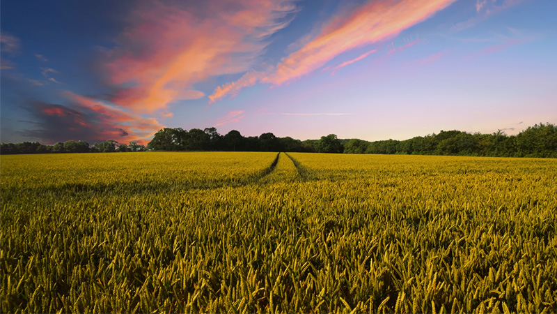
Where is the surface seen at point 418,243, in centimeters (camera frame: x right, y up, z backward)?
(137, -84, -211)

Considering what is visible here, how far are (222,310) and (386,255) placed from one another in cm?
126

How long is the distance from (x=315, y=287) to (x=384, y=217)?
204cm

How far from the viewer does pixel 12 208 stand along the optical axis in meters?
4.00

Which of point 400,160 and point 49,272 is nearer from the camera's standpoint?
point 49,272

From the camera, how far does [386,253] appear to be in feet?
5.66

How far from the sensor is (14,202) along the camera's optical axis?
473 centimetres

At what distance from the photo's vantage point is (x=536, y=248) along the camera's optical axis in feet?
6.32

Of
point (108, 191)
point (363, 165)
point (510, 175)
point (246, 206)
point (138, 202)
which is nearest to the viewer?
point (246, 206)

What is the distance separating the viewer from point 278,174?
41.3 ft

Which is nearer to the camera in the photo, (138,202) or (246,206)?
(246,206)

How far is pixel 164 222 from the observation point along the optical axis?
111 inches

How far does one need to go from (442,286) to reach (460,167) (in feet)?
68.7

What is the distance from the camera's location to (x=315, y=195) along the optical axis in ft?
16.1

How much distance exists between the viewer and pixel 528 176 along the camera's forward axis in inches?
381

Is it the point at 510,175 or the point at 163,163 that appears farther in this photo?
the point at 163,163

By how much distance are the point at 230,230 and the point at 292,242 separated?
81 cm

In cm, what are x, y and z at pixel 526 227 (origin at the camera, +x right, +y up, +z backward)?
(288, -81, -252)

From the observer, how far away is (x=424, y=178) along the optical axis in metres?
8.99

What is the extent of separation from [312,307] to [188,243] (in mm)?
1508

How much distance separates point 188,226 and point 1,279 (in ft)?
4.66

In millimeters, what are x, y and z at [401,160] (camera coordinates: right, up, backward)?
(15823, -493, -27906)

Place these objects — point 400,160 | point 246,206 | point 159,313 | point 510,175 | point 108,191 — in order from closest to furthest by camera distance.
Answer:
point 159,313 → point 246,206 → point 108,191 → point 510,175 → point 400,160
